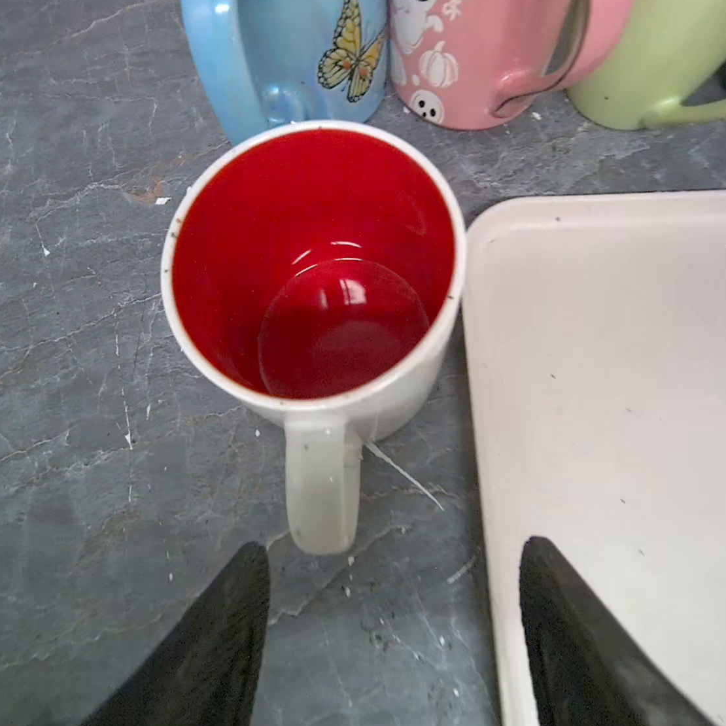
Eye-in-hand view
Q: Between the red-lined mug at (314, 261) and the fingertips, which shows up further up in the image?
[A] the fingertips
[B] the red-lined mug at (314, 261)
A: B
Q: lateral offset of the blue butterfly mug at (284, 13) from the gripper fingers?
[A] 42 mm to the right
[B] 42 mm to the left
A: B
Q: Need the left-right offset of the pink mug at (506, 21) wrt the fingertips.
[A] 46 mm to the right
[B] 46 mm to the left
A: A
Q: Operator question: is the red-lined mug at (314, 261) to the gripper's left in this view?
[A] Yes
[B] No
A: A
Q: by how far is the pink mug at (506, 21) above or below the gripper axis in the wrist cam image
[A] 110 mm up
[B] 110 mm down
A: A
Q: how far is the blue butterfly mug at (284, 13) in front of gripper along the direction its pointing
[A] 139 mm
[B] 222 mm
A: A
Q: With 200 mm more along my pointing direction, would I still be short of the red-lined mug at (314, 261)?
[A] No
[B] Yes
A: A
